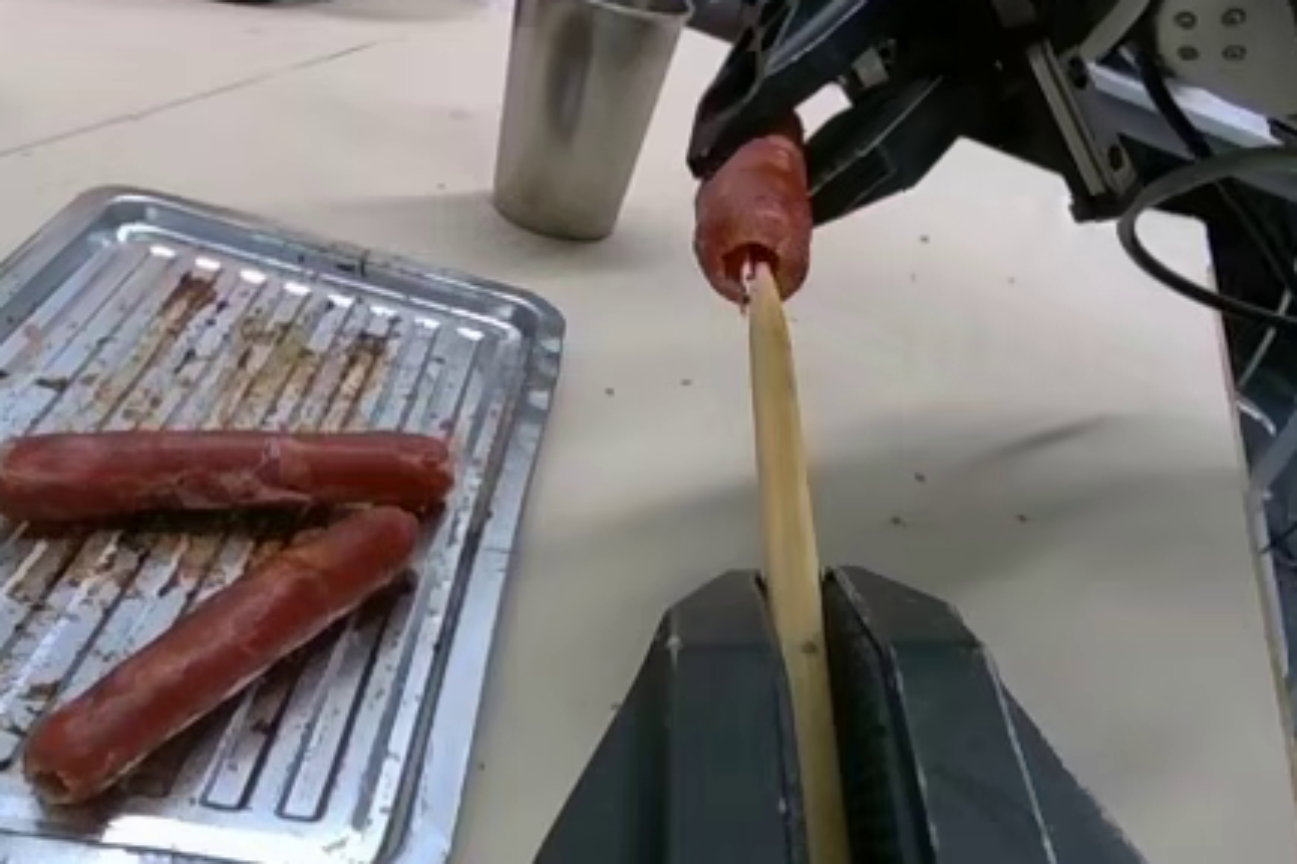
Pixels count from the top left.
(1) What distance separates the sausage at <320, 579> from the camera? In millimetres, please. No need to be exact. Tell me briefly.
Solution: The camera is 221 mm from the sausage at <320, 579>.
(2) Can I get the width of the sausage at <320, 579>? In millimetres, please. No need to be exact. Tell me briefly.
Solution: Best guess: 16 mm.
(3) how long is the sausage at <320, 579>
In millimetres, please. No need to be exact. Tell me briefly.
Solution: Roughly 86 mm at its longest.
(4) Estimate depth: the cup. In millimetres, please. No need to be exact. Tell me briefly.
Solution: The camera is 395 mm from the cup.
